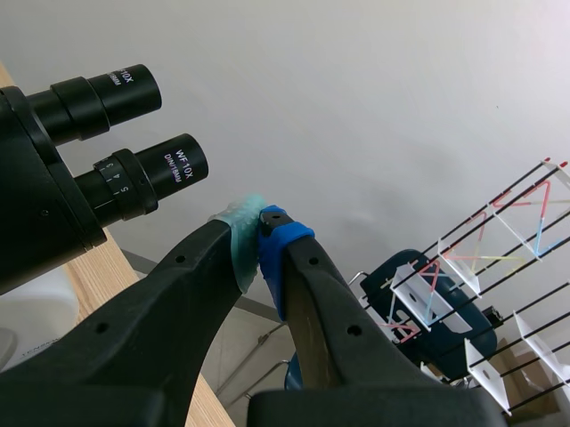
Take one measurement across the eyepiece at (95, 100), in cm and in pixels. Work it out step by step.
Actual size ≈ 2.9 cm
Endpoints: (87, 79), (107, 130)
Apparent size = √((107 − 87)² + (130 − 79)²) = 55 px
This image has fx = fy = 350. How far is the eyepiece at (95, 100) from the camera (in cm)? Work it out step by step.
Distance from the camera = focal length × actual size ÷ apparent size = 350 × 2.9 ÷ 55 = 18.5 cm
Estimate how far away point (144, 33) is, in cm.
88.3
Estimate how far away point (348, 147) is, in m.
1.12
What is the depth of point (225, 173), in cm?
115.7
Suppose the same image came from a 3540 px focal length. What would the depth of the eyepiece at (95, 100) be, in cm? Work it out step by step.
Distance from the camera = focal length × actual size ÷ apparent size = 3540 × 2.9 ÷ 55 = 186.7 cm
